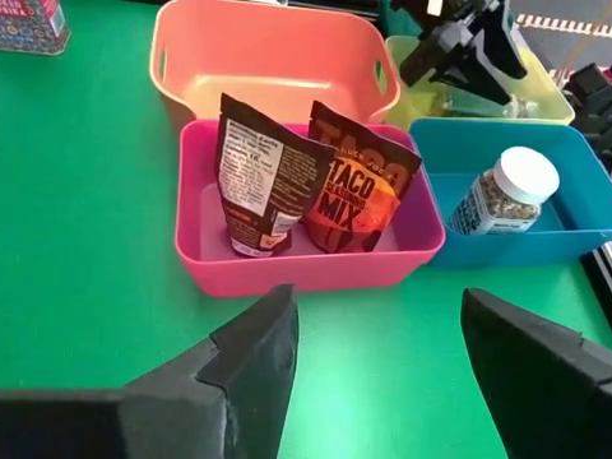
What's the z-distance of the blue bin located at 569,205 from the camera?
I'd say 390mm.
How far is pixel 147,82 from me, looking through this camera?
It's roughly 439mm from the lens.
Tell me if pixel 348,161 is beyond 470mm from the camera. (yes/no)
no
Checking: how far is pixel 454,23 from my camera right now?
Approximately 341mm.
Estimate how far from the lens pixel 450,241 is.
306mm or so.
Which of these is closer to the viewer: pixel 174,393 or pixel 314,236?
That would be pixel 174,393.
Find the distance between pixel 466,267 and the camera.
348mm.
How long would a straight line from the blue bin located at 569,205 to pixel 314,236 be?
It's about 264mm.
